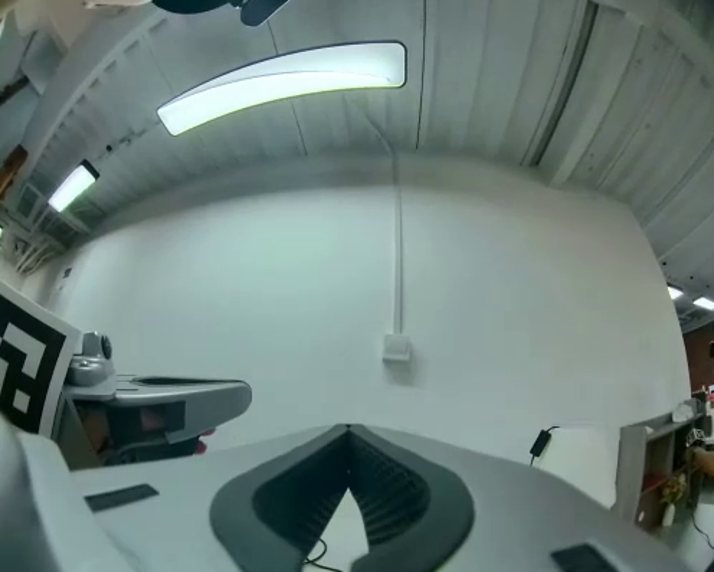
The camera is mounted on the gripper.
Input: Which sits in front relative to the camera, pixel [252, 176] or pixel [405, 418]?
A. pixel [252, 176]
B. pixel [405, 418]
Output: B
Input: What's the camera's distance to pixel [439, 309]?
A. 0.748 m
B. 1.437 m
C. 2.763 m
D. 0.389 m
Output: A
Input: How far is pixel [310, 277] from where the picture was taken?
A. 1.232 m
B. 0.603 m
C. 0.862 m
Output: C
